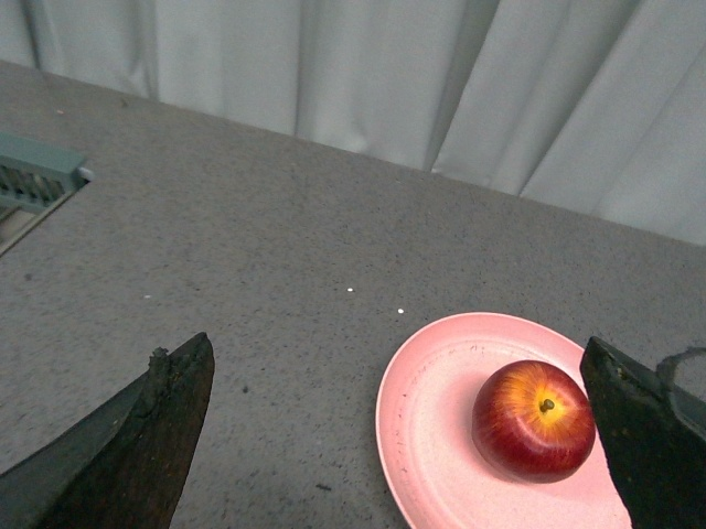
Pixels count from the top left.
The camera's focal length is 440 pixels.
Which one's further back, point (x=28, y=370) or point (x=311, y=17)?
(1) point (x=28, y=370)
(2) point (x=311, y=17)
(2) point (x=311, y=17)
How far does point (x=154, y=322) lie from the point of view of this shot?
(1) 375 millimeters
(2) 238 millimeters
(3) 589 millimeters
(1) 375 millimeters
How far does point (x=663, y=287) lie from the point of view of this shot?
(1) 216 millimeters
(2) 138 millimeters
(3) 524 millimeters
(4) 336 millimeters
(3) 524 millimeters
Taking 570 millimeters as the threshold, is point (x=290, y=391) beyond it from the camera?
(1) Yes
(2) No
(2) No
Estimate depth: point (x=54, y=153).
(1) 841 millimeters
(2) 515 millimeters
(2) 515 millimeters
